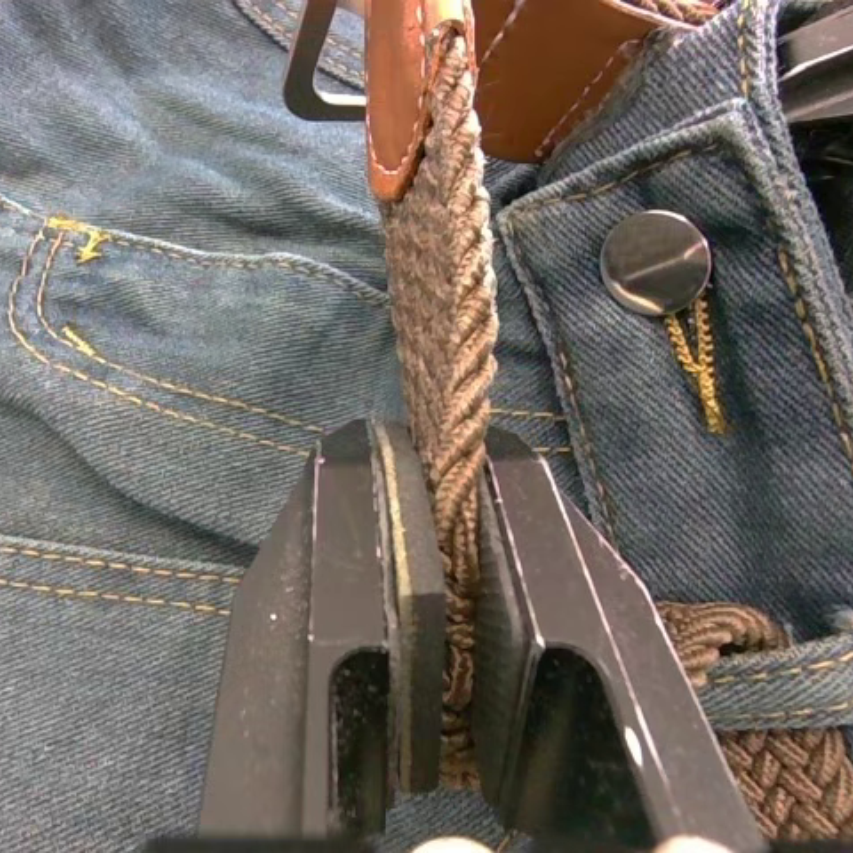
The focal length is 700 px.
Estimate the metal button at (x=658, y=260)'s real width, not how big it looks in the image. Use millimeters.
15 mm.
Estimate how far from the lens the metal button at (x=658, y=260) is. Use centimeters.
9.9 cm.
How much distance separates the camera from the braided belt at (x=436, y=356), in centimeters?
7.4 cm.
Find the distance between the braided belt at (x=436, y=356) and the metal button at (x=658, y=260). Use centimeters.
4.6 cm.
